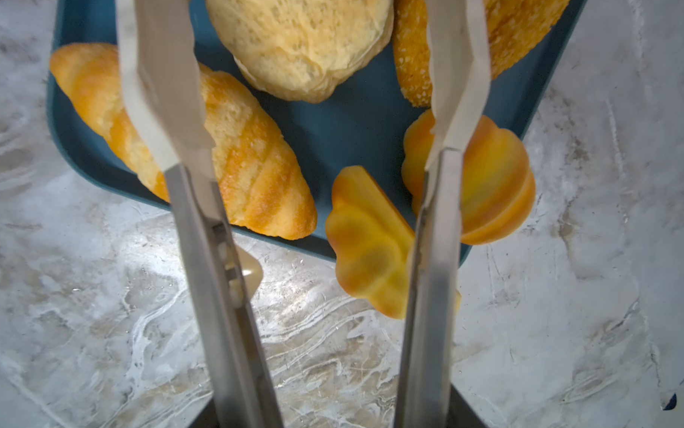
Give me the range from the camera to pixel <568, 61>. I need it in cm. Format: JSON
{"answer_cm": 18.9}
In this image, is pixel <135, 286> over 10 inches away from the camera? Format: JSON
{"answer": false}
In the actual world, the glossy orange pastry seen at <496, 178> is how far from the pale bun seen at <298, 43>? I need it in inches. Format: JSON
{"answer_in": 4.3}
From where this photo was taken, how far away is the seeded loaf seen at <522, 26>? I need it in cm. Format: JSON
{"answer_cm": 12.3}
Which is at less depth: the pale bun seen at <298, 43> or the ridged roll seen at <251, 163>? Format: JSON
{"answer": "pale bun"}
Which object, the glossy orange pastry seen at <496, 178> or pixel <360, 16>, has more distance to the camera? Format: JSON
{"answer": "glossy orange pastry seen at <496, 178>"}
